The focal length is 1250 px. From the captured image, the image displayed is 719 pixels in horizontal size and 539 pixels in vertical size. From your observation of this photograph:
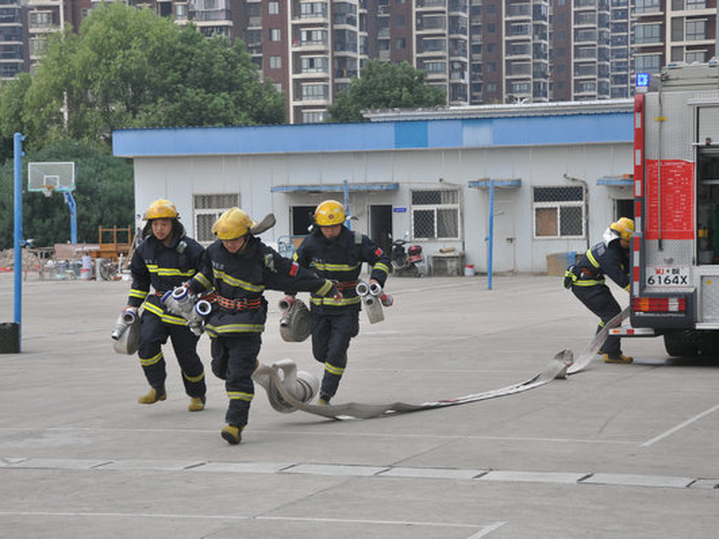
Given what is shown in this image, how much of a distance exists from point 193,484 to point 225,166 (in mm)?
39117

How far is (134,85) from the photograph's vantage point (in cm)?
7869

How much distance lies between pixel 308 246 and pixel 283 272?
4.65ft

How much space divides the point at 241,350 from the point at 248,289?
487mm

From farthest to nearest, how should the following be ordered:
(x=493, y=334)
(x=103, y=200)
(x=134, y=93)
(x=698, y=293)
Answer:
(x=134, y=93), (x=103, y=200), (x=493, y=334), (x=698, y=293)

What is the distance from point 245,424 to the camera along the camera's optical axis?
9410mm

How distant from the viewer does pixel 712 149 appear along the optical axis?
13.9 meters

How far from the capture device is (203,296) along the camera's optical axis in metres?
9.97

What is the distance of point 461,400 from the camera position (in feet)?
37.5

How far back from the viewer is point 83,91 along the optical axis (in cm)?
7745

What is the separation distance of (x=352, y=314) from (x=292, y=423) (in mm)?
1208

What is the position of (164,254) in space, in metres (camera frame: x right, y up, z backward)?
(-1.77, 0.13, -11.34)

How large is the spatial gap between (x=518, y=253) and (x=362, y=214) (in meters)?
5.94

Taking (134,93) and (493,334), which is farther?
(134,93)

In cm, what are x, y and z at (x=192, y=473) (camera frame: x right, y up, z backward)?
(-110, -134, -823)

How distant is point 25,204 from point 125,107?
52.3ft

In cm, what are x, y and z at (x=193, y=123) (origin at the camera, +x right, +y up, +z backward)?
(-1052, 927, -7967)

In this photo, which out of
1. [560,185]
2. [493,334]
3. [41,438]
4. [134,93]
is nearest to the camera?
[41,438]

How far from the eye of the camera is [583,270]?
15512 millimetres

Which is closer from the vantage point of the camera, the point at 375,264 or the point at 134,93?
the point at 375,264

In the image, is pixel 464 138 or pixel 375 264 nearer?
pixel 375 264

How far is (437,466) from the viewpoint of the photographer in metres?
8.26

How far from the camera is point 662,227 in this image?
14025mm
